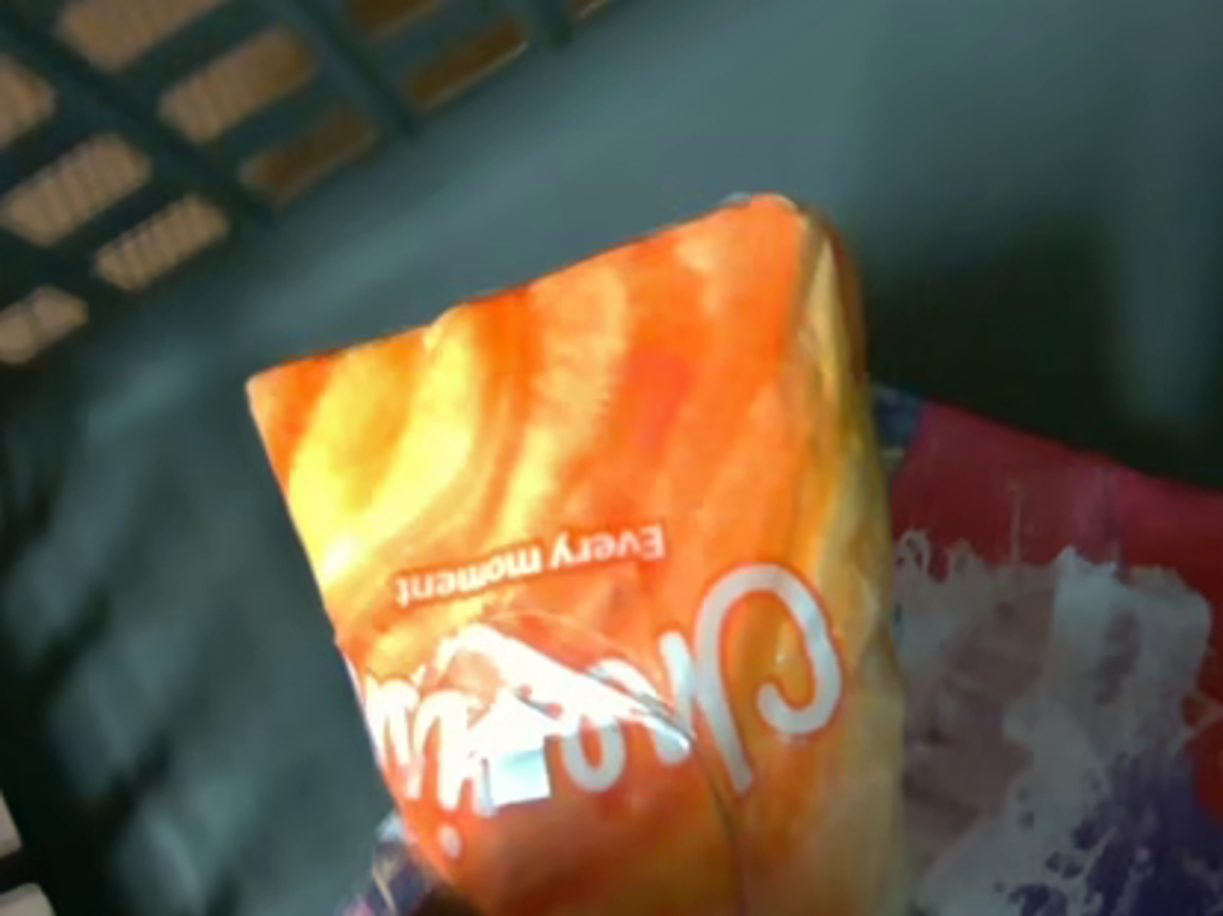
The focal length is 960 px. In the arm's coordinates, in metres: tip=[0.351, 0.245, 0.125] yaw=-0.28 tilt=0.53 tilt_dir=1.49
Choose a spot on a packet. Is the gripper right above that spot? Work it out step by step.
Packet: at (574, 465)
Where the gripper would land: (652, 867)
Gap right in the image: about -0.003 m
Gap up in the image: about 0.037 m
Image right, in the arm's axes = (cos(yaw), sin(yaw)) = (cos(-0.28), sin(-0.28)) = (0.961, -0.276)
Image up, in the arm's axes = (-sin(yaw), cos(yaw)) = (0.276, 0.961)
Move = gap right * image right + gap up * image up = -0.003 * (0.961, -0.276) + 0.037 * (0.276, 0.961) = (0.007, 0.036) m
New position = tip + move = (0.351, 0.245) + (0.007, 0.036) = (0.358, 0.281) m
Distance to move = sqrt(0.007^2 + 0.036^2) = 0.037 m
Lined up (within 0.02 m)? 0.037 >= 0.02, so no
